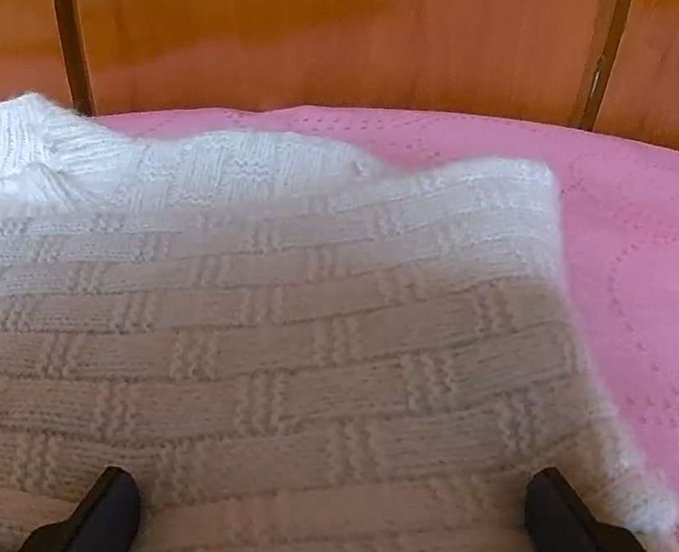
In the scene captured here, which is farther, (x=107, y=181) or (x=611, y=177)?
(x=611, y=177)

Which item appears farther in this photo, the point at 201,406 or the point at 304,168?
the point at 304,168

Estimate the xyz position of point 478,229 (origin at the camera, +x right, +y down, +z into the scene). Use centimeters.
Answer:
(4.9, -1.7, 17.5)

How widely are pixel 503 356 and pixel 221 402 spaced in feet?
0.261

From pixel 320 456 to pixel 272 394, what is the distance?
0.024 m

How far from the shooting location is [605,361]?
0.559 feet

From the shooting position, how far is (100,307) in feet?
0.527

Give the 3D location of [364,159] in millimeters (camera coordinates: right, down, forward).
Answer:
(12, -54, 231)

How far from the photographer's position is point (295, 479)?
116 millimetres

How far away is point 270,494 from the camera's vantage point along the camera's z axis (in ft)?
0.370

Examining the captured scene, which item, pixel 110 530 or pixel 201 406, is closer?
pixel 110 530

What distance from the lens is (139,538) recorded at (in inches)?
4.03

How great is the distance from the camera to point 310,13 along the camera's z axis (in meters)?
0.304

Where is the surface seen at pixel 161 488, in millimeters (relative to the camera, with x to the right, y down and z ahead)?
(-45, 52, 114)

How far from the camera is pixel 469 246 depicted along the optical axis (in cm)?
17.0

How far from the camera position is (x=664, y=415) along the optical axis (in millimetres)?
150

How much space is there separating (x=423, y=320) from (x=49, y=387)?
4.57 inches

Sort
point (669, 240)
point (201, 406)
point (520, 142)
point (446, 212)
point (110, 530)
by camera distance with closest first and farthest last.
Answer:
1. point (110, 530)
2. point (201, 406)
3. point (446, 212)
4. point (669, 240)
5. point (520, 142)

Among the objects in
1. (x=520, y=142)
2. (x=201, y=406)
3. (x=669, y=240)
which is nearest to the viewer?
(x=201, y=406)

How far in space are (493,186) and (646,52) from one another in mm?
264

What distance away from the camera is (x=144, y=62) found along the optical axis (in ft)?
1.040

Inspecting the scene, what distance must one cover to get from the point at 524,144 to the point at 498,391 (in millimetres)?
236
